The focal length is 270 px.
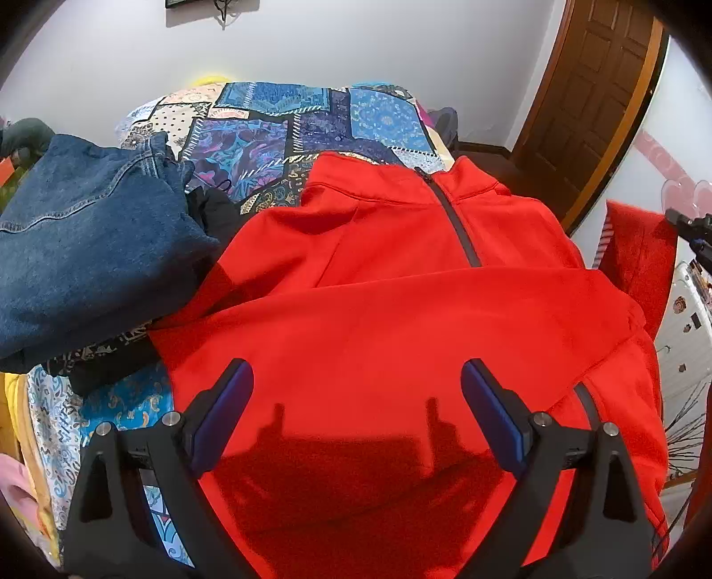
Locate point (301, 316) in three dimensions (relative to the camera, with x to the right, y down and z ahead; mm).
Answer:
(-41, 22, 201)

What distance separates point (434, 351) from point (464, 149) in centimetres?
197.2

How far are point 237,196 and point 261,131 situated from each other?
0.643 ft

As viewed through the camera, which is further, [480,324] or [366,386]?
[480,324]

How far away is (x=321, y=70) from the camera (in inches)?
39.16

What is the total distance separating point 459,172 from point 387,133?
0.33m

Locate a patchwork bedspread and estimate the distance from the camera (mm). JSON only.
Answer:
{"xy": [276, 133], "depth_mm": 424}

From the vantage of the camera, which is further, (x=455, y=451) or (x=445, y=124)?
(x=445, y=124)

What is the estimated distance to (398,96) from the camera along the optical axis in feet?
1.91

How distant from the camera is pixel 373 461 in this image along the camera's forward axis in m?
0.14

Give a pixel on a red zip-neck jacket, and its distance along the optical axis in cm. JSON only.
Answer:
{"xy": [400, 290], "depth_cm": 21.5}

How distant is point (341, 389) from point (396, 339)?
54mm

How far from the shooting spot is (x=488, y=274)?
0.22 m

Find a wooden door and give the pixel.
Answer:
(592,89)

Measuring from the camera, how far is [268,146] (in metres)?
0.34

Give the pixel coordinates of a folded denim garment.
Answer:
(89, 249)

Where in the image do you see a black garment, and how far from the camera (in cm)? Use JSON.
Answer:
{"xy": [213, 209], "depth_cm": 28.6}

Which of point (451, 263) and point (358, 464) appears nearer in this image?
point (358, 464)

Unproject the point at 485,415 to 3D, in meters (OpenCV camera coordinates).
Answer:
(0.047, 0.046, 0.084)

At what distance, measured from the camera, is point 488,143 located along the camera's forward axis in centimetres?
173.7

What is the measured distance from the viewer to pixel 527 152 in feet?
5.27

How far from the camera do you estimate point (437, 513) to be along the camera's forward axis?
0.12m
